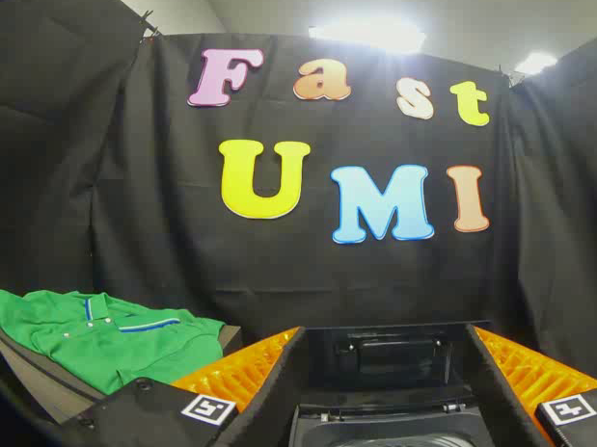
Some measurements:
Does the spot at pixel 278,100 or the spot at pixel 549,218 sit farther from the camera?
The spot at pixel 278,100
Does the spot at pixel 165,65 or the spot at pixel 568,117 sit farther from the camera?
The spot at pixel 165,65
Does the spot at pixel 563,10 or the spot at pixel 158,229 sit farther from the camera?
The spot at pixel 563,10
